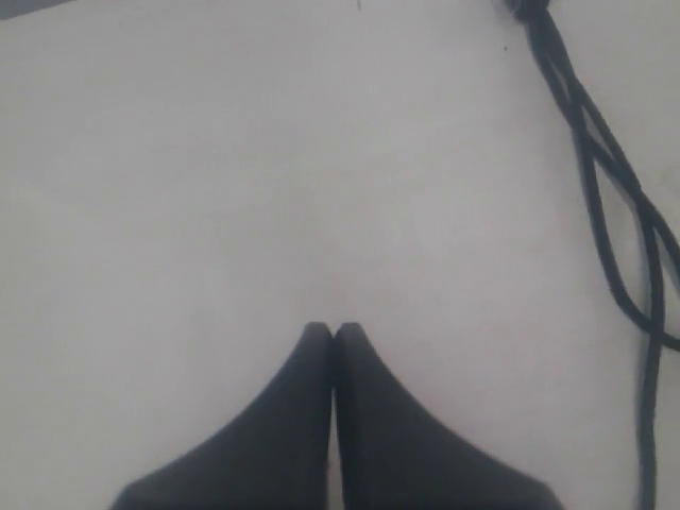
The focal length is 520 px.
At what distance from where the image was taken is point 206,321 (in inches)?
12.77

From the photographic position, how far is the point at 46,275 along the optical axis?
0.338 metres

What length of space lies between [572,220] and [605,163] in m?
0.046

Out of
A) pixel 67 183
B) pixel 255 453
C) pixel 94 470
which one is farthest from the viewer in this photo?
pixel 67 183

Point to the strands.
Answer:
(612, 213)

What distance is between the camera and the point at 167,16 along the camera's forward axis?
0.407 metres

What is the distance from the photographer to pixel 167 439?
302 millimetres

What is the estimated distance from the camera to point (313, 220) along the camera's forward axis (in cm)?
34.5

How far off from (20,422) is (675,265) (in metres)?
0.399

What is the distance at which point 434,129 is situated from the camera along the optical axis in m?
0.365

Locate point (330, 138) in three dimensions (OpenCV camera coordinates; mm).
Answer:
(-5, -65, 365)

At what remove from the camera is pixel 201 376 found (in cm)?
31.3

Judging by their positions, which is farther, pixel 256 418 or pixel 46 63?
pixel 46 63

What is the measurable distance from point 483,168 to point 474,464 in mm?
309

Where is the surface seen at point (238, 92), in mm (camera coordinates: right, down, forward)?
(-73, -101, 381)

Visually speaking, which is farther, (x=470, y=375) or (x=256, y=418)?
(x=470, y=375)

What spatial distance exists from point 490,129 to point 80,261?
11.31 inches

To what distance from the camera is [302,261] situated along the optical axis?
13.20 inches
